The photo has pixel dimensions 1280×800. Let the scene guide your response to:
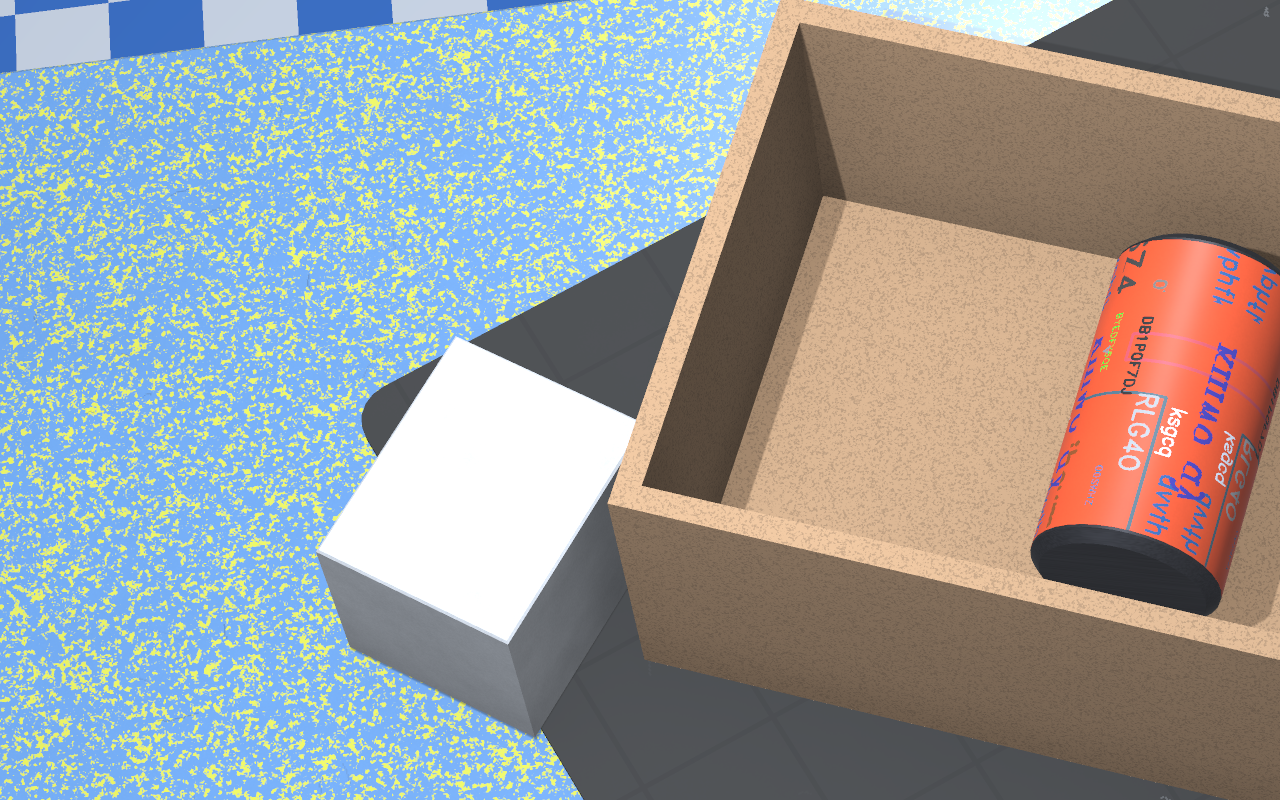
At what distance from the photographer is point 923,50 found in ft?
5.540

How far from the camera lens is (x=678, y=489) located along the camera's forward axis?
167.5cm

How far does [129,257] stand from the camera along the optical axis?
1.823 metres

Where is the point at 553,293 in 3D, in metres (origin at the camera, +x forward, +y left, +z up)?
(1.798, 0.031, 0.038)

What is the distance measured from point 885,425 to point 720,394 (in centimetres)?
7.6

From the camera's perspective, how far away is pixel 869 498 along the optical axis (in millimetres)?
1741

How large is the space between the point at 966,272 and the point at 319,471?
9.48 inches

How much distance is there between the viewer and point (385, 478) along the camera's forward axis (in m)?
1.680

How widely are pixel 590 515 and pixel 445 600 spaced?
57mm

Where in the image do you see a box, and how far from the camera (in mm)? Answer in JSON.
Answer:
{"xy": [484, 537], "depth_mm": 1666}

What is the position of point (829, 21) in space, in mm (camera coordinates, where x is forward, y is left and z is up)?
(1696, -64, 129)

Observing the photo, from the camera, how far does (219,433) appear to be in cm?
178.5

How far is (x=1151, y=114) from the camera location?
5.513ft

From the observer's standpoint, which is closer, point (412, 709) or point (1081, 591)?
point (1081, 591)

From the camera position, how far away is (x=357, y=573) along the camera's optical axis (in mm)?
1667

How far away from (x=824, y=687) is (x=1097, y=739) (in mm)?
96
